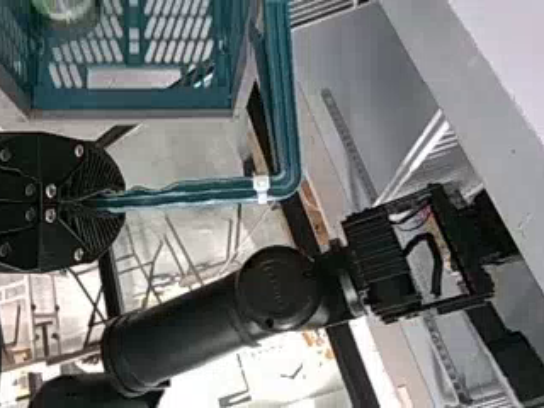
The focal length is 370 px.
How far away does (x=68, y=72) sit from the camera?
34.3cm

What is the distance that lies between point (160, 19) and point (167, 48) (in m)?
0.028

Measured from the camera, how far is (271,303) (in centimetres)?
31.1

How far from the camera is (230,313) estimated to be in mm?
322

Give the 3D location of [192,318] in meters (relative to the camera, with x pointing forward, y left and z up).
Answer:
(0.329, 0.072, -0.104)

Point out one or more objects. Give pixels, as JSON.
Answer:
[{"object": "basket", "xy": [135, 99]}]

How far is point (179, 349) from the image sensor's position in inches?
12.96

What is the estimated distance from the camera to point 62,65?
1.108 feet

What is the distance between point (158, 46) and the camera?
381mm

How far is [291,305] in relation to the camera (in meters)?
0.312

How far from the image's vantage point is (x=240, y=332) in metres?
0.323

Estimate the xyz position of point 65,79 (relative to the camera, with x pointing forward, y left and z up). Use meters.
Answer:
(0.342, 0.202, 0.123)
